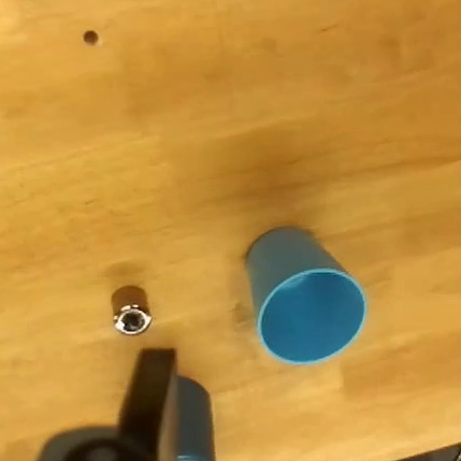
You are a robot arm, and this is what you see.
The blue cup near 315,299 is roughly ninety-eight millimetres across.
